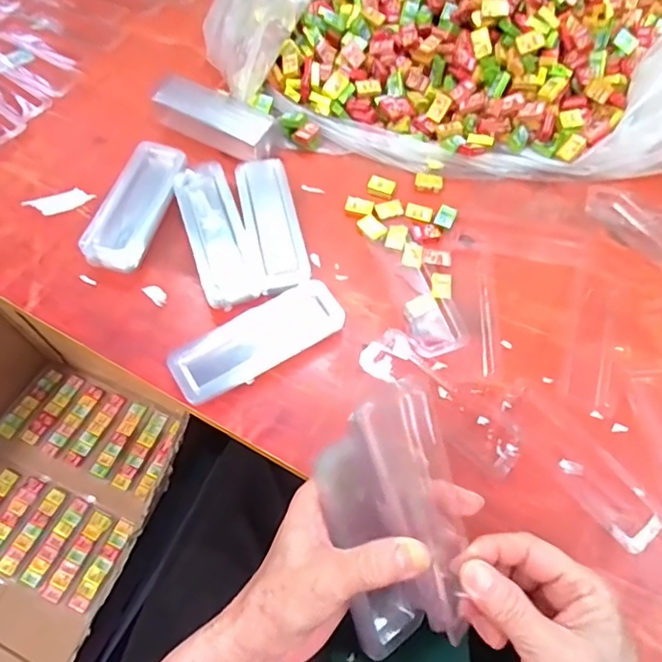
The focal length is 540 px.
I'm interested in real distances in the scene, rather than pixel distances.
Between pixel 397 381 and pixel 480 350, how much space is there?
78mm

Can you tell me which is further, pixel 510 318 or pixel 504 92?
pixel 504 92

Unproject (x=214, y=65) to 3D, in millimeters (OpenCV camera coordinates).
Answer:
(-131, -297, 604)

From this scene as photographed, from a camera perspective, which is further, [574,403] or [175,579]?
[175,579]

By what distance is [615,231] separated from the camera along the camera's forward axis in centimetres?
51.1

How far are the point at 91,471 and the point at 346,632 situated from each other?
0.510 m

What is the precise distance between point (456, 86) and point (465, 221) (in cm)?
15.8

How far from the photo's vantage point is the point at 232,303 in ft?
1.515

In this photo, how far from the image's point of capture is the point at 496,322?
0.464m

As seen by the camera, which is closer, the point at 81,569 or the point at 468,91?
the point at 468,91

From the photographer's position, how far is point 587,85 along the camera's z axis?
0.546m

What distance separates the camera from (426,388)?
42.9 centimetres

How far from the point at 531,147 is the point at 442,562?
16.66 inches

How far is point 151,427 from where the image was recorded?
2.725 feet

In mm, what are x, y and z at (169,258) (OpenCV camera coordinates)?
(-144, -65, 482)

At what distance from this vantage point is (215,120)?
0.560m

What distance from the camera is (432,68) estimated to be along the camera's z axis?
582mm

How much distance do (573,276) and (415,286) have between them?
145mm

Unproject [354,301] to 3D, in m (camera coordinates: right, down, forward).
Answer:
(0.021, -0.025, 0.472)

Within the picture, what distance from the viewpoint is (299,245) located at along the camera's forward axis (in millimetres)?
487

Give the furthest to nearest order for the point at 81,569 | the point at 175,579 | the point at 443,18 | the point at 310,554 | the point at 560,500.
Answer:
the point at 81,569
the point at 443,18
the point at 175,579
the point at 560,500
the point at 310,554

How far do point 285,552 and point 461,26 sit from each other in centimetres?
54.6

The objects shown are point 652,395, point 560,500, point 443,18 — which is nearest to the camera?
point 560,500
